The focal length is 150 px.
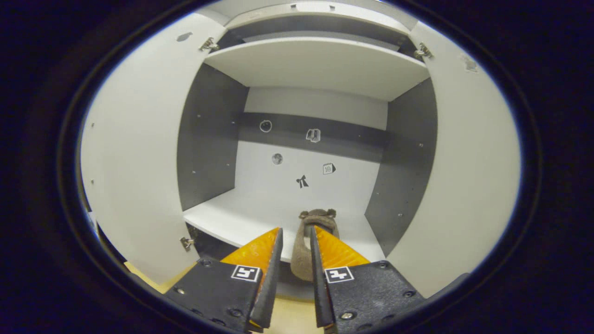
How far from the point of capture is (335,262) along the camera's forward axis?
82mm

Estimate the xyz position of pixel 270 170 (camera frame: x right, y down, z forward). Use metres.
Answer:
(-0.093, -0.003, 0.495)

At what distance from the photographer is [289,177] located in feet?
1.596

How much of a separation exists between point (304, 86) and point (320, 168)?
12.30 inches

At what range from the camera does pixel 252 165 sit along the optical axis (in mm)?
505

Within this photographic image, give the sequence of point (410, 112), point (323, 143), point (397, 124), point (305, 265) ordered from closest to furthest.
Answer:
point (305, 265)
point (410, 112)
point (397, 124)
point (323, 143)

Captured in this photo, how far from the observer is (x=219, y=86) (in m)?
0.312

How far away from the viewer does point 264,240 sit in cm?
11.7

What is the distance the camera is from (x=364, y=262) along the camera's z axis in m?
0.077

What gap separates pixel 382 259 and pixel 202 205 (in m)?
0.478

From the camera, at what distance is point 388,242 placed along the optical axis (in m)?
0.240

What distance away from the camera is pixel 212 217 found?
31.0 cm

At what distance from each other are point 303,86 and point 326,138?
0.704ft

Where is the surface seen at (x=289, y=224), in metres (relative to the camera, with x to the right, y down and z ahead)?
(-0.022, 0.158, 0.364)

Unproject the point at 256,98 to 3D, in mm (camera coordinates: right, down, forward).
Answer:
(-151, -295, 460)

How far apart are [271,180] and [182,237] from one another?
36.1 centimetres

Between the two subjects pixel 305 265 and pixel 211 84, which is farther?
pixel 211 84

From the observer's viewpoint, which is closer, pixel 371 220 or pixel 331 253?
pixel 331 253

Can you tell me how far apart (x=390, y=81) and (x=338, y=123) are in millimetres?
223

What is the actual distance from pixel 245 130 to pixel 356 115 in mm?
378

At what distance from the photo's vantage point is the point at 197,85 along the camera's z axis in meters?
0.235

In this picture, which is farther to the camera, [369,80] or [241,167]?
[241,167]

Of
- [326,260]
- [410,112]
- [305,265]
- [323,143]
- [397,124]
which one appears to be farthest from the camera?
[323,143]
